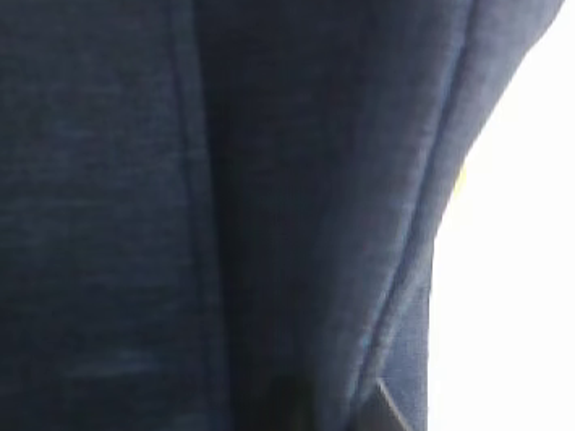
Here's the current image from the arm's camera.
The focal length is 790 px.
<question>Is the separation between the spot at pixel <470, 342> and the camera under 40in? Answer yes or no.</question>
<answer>yes</answer>
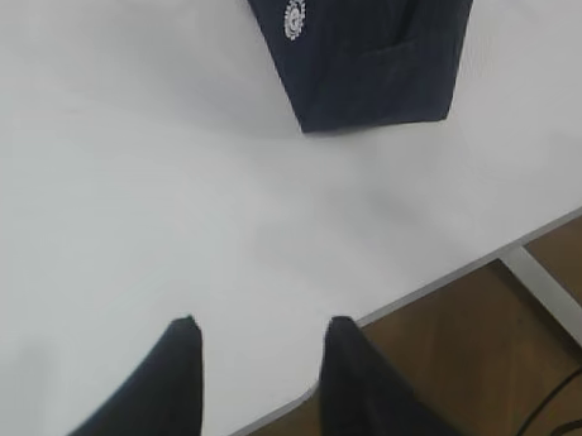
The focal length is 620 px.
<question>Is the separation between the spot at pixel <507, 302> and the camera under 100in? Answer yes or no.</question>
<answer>yes</answer>
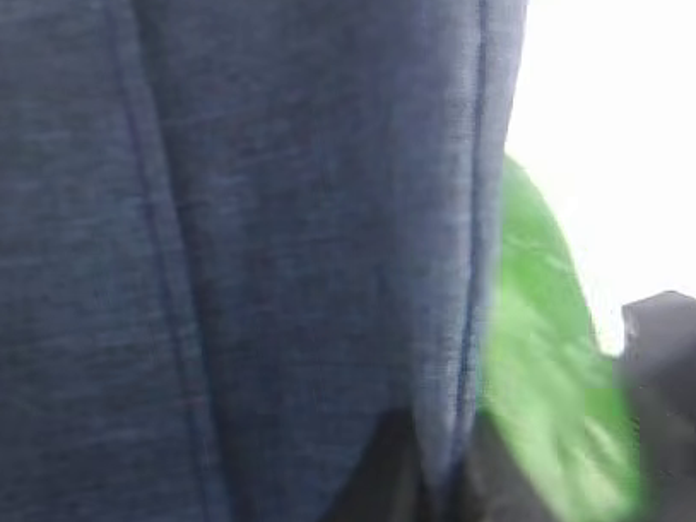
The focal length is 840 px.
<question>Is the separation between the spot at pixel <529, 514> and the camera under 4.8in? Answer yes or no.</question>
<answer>yes</answer>
